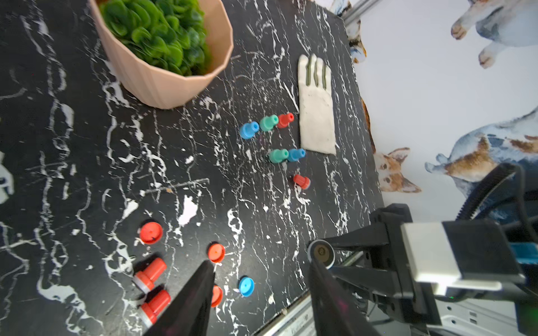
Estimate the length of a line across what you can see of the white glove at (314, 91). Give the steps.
Actual size ≈ 24.1 cm
Endpoints: (312, 55), (318, 151)
Apparent size = sqrt((318 - 312)^2 + (151 - 55)^2) = 96 px
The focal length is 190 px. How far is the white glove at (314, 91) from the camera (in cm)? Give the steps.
Distance = focal length * actual size / apparent size = 190 * 24.1 / 96 = 47.7 cm
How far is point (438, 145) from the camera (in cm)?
55.0
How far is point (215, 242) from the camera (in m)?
0.30
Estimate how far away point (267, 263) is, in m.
0.35
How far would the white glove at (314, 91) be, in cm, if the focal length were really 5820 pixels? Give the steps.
Distance = focal length * actual size / apparent size = 5820 * 24.1 / 96 = 1461.1 cm
